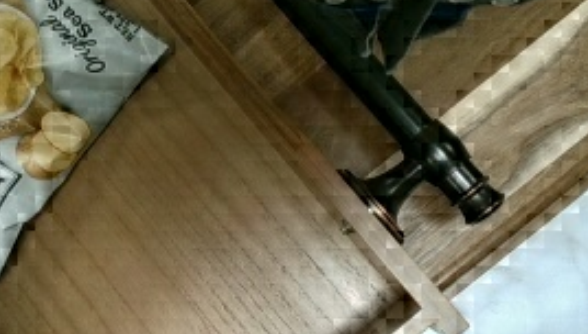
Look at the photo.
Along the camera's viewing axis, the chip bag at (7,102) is 39.0 cm out.
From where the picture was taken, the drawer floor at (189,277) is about 41.4 cm away.
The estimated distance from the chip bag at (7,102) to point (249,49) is 15.4 cm.
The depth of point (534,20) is 44.1 cm.
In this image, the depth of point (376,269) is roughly 41.4 cm.
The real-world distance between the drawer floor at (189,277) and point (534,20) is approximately 27.0 cm.
